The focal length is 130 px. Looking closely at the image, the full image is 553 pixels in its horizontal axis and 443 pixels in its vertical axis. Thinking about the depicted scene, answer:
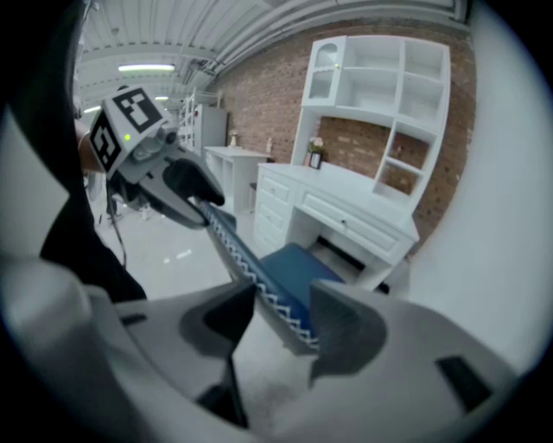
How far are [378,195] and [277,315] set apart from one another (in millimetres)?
948

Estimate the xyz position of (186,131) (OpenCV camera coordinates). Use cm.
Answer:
(-255.1, -232.5, 259.4)

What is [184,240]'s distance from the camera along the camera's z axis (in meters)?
1.094

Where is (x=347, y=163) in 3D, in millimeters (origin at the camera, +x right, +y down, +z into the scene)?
(604, -511, 1052)

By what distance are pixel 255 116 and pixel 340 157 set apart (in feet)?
4.954

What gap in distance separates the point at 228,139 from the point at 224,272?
2573mm

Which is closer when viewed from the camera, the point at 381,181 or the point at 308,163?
the point at 381,181

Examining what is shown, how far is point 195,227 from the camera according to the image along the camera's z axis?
0.150 meters

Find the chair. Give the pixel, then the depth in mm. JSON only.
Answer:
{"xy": [259, 277], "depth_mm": 109}

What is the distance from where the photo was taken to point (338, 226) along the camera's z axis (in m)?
0.605

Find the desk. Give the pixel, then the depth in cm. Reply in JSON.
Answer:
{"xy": [345, 217], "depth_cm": 56.9}

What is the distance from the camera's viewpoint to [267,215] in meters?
0.997

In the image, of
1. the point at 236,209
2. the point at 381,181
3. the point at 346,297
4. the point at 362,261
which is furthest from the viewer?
the point at 236,209

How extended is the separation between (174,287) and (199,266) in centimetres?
25.4

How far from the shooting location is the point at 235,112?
1.966m

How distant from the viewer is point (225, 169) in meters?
1.577

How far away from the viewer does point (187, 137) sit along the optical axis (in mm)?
2531

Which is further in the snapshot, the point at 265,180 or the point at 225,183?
the point at 225,183

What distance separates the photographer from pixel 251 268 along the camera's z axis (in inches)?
4.46
